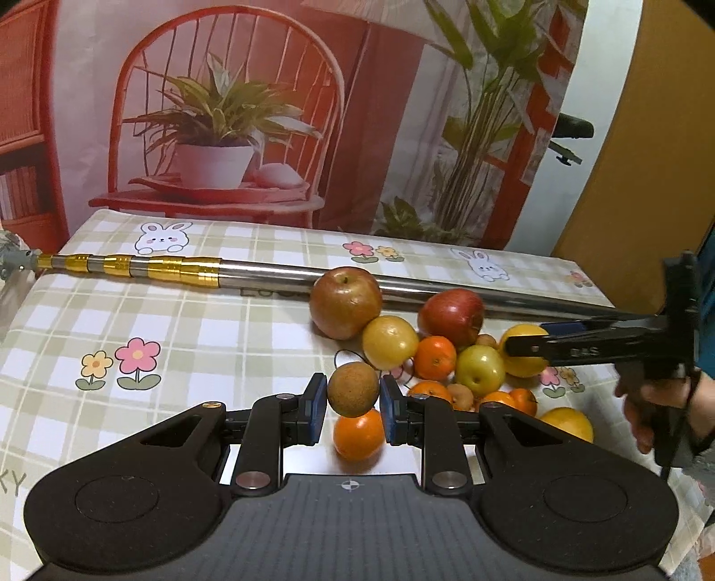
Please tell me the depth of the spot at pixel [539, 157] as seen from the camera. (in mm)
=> 653 millimeters
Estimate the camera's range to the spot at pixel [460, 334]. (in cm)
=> 28.8 centimeters
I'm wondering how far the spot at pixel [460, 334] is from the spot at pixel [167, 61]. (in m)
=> 0.563 meters
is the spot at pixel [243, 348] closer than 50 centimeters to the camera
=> yes
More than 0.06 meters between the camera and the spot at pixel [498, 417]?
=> yes
